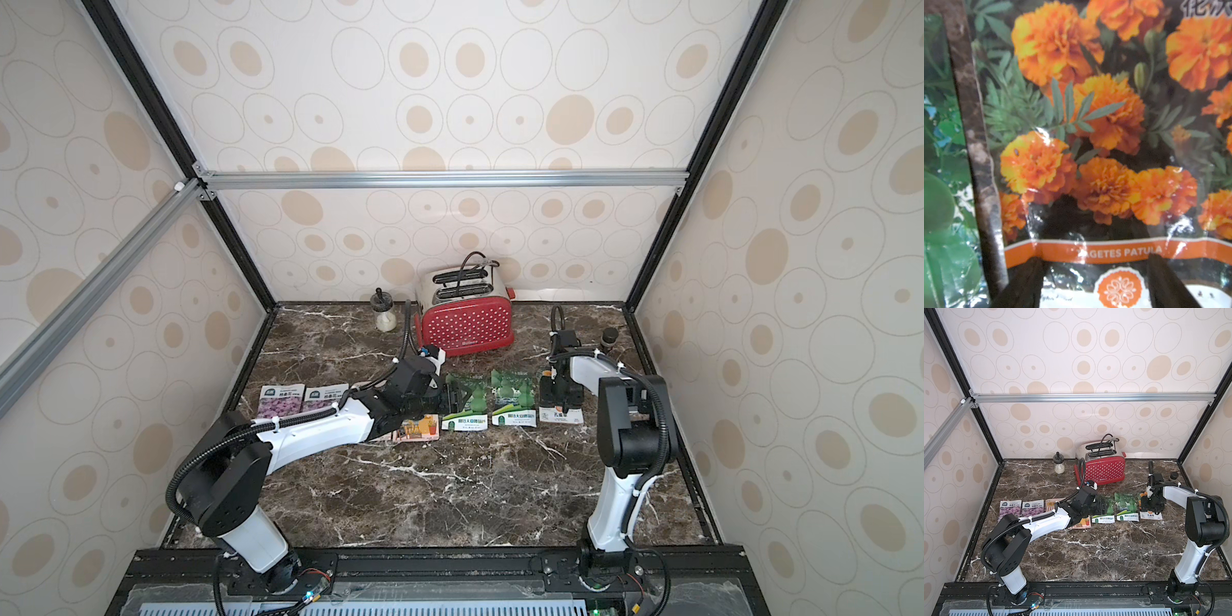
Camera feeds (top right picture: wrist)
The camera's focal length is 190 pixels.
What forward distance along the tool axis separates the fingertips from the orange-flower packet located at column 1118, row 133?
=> 13 mm along the approach axis.
